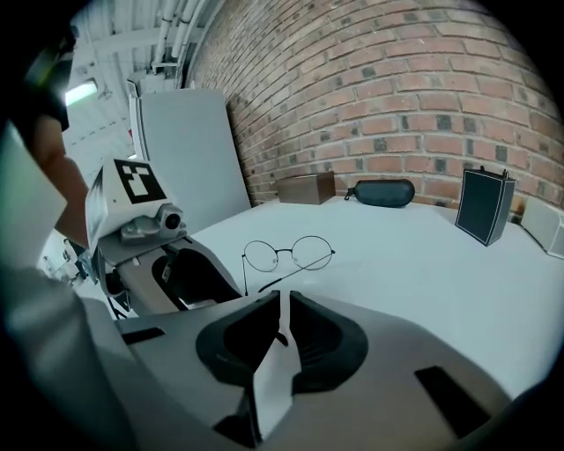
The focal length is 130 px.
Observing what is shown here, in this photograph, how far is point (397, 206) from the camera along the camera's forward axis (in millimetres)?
286

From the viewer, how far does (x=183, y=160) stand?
0.553 metres

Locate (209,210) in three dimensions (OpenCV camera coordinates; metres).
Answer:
(-0.434, -0.088, 0.704)

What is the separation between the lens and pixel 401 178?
307mm

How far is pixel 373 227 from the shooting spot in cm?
24.3

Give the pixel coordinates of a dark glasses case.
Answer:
(381, 192)

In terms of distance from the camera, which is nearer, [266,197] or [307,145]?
[307,145]

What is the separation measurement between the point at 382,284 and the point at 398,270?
0.119ft

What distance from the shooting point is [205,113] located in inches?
21.79

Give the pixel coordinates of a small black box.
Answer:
(482, 208)

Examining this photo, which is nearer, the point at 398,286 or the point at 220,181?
the point at 398,286

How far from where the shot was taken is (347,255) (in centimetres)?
19.6

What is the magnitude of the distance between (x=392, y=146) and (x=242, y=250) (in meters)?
0.495

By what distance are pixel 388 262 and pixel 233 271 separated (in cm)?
25.2

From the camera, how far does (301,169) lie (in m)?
0.560

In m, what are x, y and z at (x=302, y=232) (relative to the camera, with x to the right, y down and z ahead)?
(0.040, 0.015, 0.294)

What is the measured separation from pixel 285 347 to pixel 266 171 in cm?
77.0

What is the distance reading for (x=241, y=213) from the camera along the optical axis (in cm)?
55.0

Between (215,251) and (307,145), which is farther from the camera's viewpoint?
(307,145)
